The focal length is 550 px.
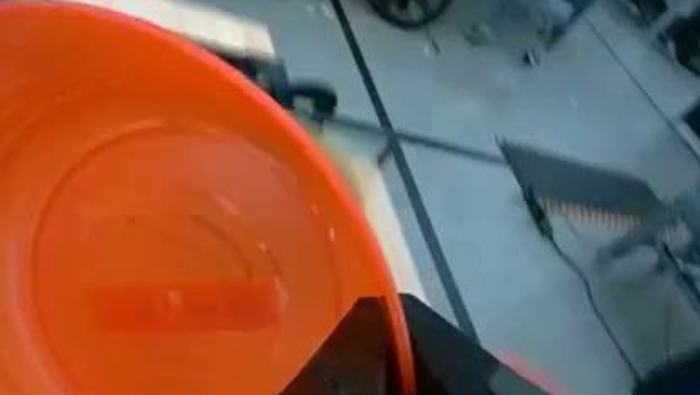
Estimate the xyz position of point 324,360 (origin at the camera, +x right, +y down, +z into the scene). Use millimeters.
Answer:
(-4, 23, 75)

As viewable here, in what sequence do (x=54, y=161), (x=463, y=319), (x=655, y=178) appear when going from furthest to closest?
(x=655, y=178) → (x=463, y=319) → (x=54, y=161)

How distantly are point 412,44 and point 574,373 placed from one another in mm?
2001

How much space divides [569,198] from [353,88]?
1312 mm

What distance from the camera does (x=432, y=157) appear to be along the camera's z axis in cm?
255.3

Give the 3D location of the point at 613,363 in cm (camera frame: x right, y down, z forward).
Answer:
(105.2, 66.6, 220.4)

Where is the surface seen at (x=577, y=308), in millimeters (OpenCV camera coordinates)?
(964, 471, 2348)

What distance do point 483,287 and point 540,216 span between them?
29.49 inches

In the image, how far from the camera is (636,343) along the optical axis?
7.836 ft

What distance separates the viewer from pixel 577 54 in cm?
468.5

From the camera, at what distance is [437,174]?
248.2 centimetres

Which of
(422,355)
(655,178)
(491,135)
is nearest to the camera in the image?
(422,355)

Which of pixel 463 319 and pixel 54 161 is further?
pixel 463 319

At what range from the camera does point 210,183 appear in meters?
0.129

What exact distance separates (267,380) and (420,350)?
66 millimetres

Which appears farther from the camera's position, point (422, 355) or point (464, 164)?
point (464, 164)

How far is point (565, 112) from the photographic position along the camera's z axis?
3.750 metres

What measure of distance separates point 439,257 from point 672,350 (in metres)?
1.254

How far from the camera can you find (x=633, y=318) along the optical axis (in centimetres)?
249.9

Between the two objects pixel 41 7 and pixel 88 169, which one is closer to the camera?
pixel 41 7

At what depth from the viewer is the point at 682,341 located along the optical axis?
2.539 m

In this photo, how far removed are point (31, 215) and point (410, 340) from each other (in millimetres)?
101

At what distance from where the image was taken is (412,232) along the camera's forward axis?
2.129 meters
